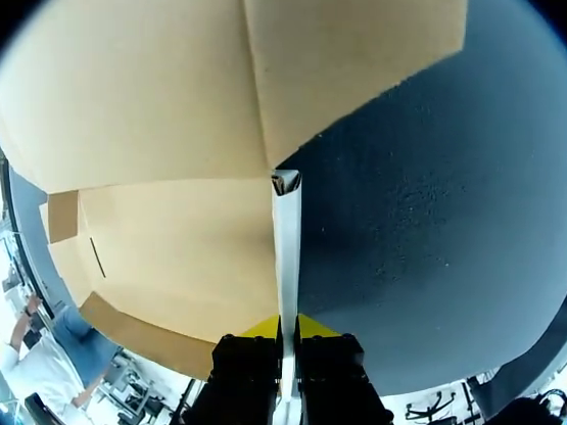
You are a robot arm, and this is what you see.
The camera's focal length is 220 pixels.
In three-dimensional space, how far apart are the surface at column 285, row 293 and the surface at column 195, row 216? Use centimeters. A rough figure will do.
Roughly 6 centimeters in a straight line.

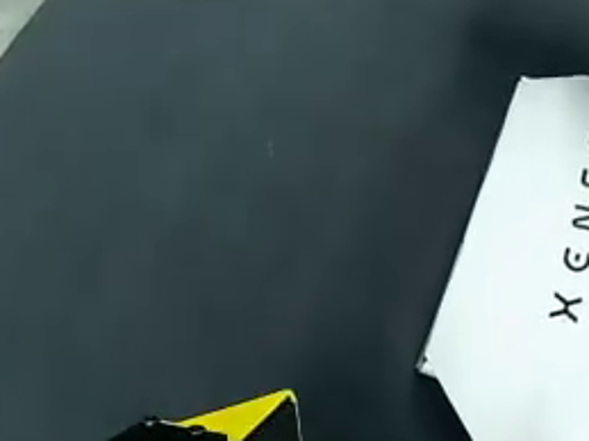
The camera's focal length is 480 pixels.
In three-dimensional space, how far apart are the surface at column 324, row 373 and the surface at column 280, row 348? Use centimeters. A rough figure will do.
Roughly 3 centimeters in a straight line.

